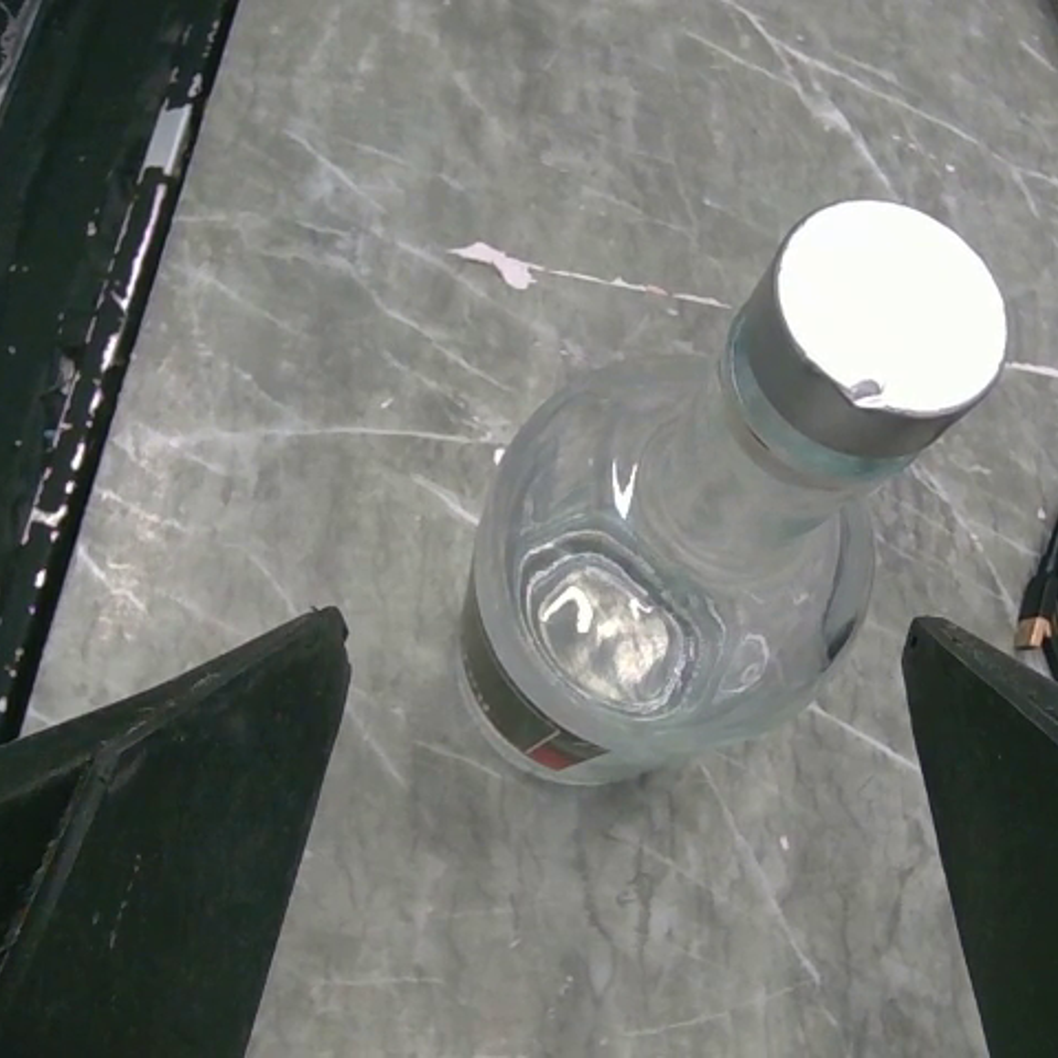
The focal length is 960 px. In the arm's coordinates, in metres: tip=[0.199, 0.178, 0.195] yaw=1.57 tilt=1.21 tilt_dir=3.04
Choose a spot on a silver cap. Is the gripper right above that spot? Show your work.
Silver cap: at (869, 320)
Going straight down, the gripper lands at: (570, 693)
Error right in the picture ≈ 0.022 m
Error up in the picture ≈ 0.033 m
Picture right, in the arm's axes = (cos(yaw), sin(yaw)) = (cos(1.57), sin(1.57)) = (0.001, 1.000)
Picture up, in the arm's axes = (-sin(yaw), cos(yaw)) = (-1.000, 0.001)
Move = error right * picture right + error up * picture up = 0.022 * (0.001, 1.000) + 0.033 * (-1.000, 0.001) = (-0.033, 0.022) m
Target = tip + move = (0.199, 0.178) + (-0.033, 0.022) = (0.166, 0.200) m
Length of the move = sqrt((-0.033)^2 + 0.022^2) = 0.040 m
Lined up (within 0.02 m)? 0.040 >= 0.02, so no
